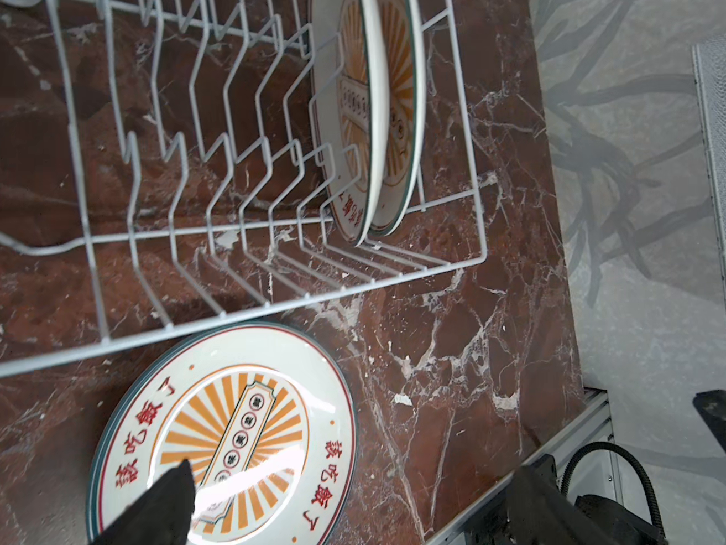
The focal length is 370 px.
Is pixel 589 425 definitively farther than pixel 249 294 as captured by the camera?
Yes

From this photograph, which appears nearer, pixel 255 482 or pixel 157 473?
pixel 157 473

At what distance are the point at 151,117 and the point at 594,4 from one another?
713 millimetres

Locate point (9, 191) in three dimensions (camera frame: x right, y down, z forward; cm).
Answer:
(-22.3, -4.8, 22.7)

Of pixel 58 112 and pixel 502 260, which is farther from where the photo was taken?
pixel 502 260

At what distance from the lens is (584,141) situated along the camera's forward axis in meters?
0.67

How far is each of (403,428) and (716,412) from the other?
0.28 meters

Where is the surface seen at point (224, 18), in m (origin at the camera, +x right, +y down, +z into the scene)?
(-0.120, -0.204, 0.319)

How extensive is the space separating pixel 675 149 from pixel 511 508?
68.8 cm

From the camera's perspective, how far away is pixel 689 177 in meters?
0.57

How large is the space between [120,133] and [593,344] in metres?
0.78

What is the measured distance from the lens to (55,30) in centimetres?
24.6

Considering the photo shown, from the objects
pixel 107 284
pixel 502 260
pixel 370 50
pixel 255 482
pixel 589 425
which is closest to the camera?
pixel 370 50

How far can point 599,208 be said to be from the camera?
2.188ft

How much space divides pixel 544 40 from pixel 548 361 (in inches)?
21.23

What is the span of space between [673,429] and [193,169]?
2.609 ft

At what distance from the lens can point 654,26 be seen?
1.890 feet

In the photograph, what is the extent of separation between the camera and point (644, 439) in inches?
26.21

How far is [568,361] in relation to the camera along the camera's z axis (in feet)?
2.07

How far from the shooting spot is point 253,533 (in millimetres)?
289

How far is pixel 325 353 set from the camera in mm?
321

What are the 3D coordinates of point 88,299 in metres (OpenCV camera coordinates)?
(-0.188, 0.017, 0.248)

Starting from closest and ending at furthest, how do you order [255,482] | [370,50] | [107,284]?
[370,50], [107,284], [255,482]
